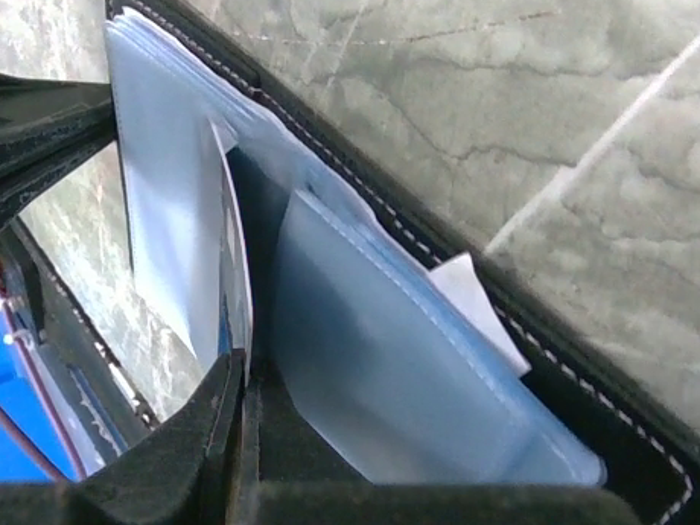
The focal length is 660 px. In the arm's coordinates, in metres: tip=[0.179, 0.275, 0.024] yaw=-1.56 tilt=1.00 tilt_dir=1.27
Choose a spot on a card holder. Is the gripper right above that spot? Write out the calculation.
Card holder: pixel (667, 470)
Going straight down, the gripper lands at: (301, 344)
Error right in the image ≈ 0.079 m
Error up in the image ≈ 0.034 m (measured parallel to the ground, though from here the point appears below the landing spot)
Image right, in the arm's axes = (cos(yaw), sin(yaw)) = (cos(-1.56), sin(-1.56)) = (0.011, -1.000)
Image up, in the arm's axes = (-sin(yaw), cos(yaw)) = (1.000, 0.011)
Move = error right × image right + error up × image up = 0.079 × (0.011, -1.000) + 0.034 × (1.000, 0.011) = (0.035, -0.079) m
Target = tip + move = (0.179, 0.275) + (0.035, -0.079) = (0.214, 0.196) m
Length of the move = √(0.035² + (-0.079)²) = 0.086 m
Lined up (within 0.02 m)? 0.086 ≥ 0.02, so no
